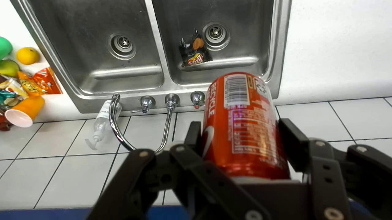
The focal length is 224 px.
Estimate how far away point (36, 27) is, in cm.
72.5
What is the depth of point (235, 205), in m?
0.074
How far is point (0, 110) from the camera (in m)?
0.909
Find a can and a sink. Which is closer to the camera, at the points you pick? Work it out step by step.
Can: pixel (241, 122), depth ~ 13.7 cm
Sink: pixel (157, 40), depth ~ 74.7 cm
Comparison: 13.7 < 74.7
Answer: can
